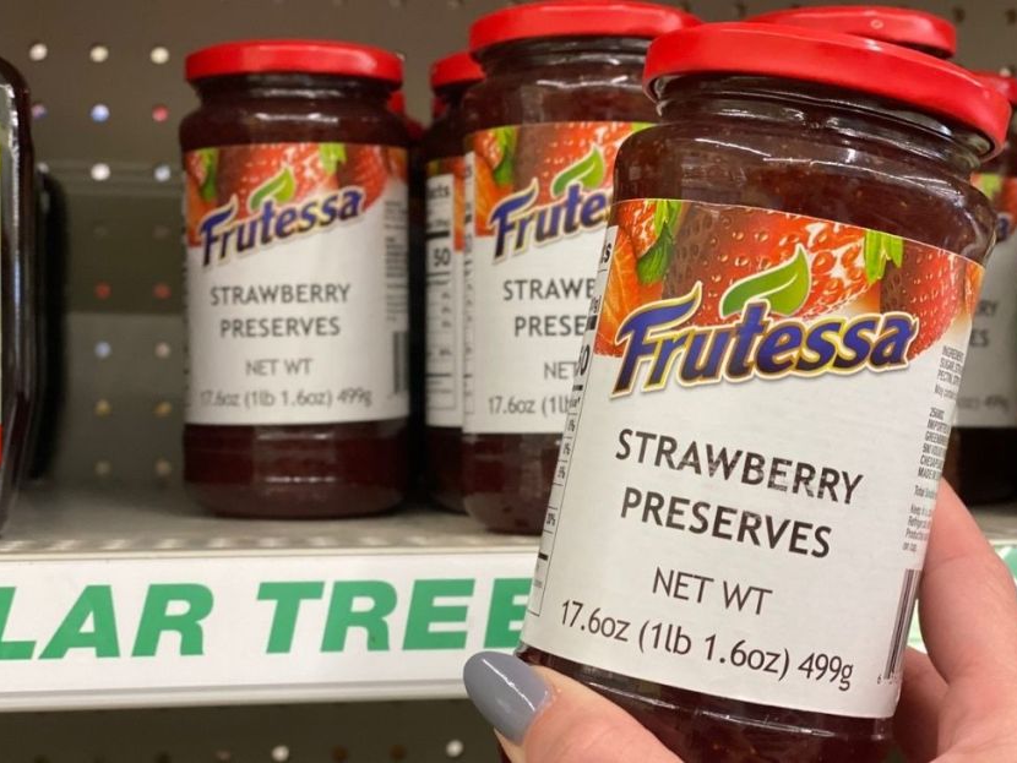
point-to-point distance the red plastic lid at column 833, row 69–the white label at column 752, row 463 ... 8cm.
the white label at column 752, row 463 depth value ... 39cm.
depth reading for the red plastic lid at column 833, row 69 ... 38cm.
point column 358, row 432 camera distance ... 58cm.
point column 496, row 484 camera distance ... 53cm.
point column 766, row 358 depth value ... 39cm.
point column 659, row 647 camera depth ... 39cm.
